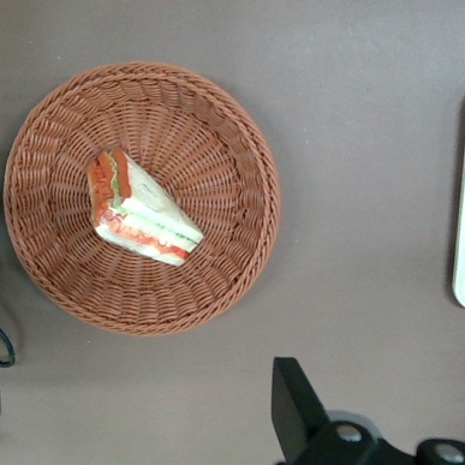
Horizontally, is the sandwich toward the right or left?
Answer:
left
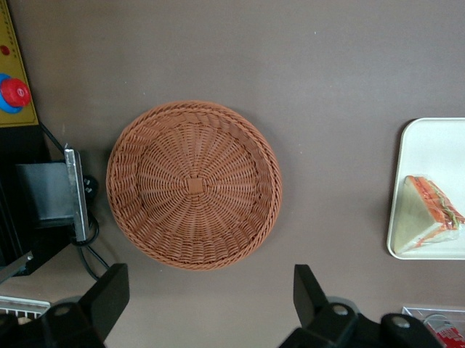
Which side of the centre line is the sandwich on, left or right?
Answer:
right
